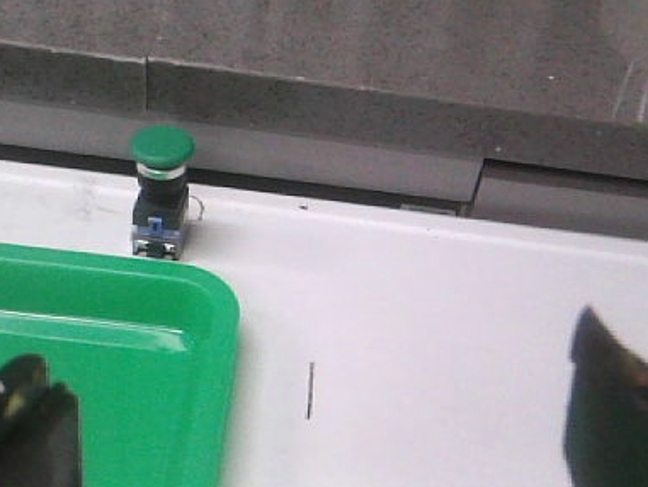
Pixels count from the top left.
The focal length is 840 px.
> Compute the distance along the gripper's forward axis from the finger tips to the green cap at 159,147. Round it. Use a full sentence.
The gripper's remaining advance to be level with the green cap at 159,147 is 36 cm.
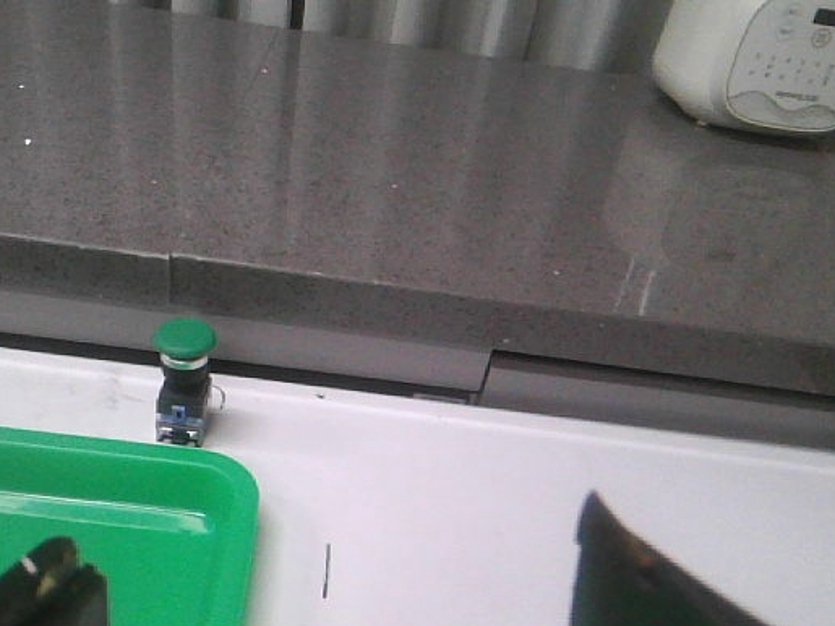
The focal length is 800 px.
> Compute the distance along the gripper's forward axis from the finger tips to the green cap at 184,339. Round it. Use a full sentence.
The gripper's remaining advance to be level with the green cap at 184,339 is 36 cm.
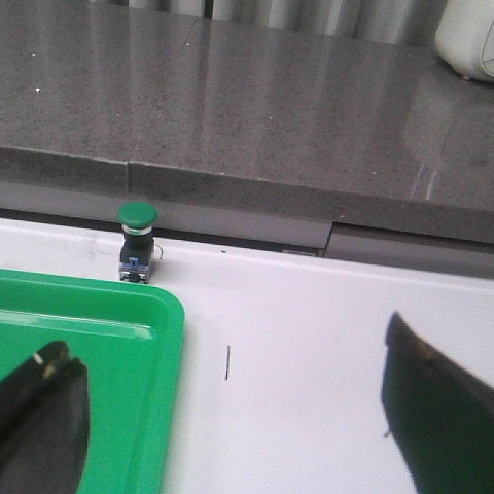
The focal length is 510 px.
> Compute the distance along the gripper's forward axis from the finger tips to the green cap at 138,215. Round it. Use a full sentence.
The gripper's remaining advance to be level with the green cap at 138,215 is 36 cm.
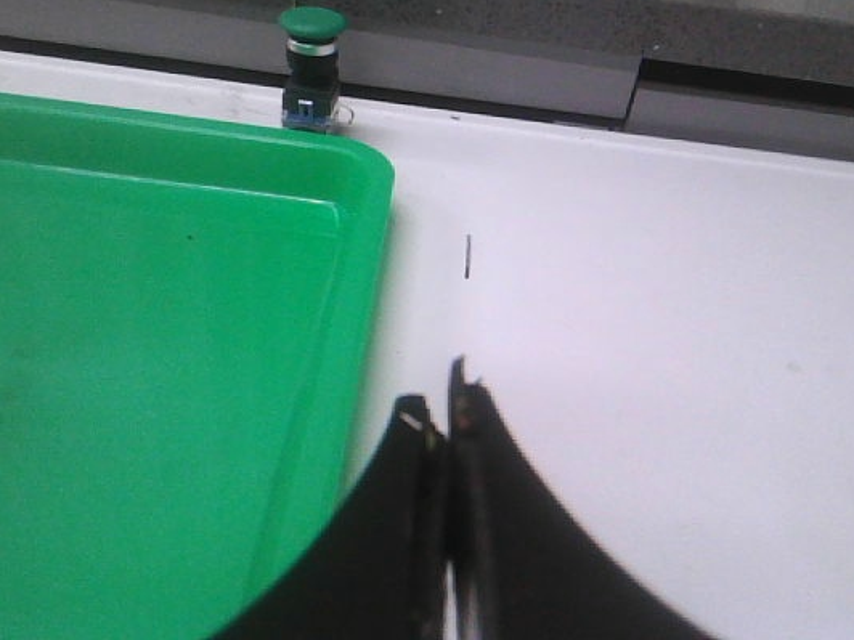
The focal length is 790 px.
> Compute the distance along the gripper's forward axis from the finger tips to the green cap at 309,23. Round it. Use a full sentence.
The gripper's remaining advance to be level with the green cap at 309,23 is 36 cm.
